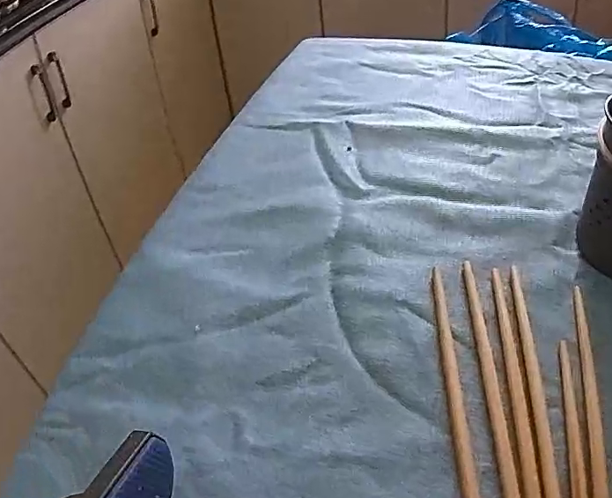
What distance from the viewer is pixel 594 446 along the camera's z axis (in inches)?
8.43

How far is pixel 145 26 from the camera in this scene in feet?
4.152

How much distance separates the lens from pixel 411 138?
17.51 inches

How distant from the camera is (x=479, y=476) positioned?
223 millimetres

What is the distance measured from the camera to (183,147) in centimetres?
156.1

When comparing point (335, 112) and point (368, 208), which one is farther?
point (335, 112)

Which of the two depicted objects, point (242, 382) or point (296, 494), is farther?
point (242, 382)

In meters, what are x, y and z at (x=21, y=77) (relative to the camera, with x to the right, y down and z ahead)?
(-0.557, -0.327, 0.902)

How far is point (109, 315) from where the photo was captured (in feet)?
1.084

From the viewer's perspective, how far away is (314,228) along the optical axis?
0.370 m

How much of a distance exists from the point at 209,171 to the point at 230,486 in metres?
0.271

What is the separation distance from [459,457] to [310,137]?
1.014 feet

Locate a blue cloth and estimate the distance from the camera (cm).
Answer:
(268, 362), 29.0 cm

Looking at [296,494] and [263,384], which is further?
[263,384]

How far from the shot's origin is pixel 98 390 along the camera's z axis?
287 mm

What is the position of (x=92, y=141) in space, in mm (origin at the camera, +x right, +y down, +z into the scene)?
(-492, -243, 1148)

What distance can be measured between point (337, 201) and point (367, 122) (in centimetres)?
11.9

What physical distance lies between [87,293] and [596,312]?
113.1cm
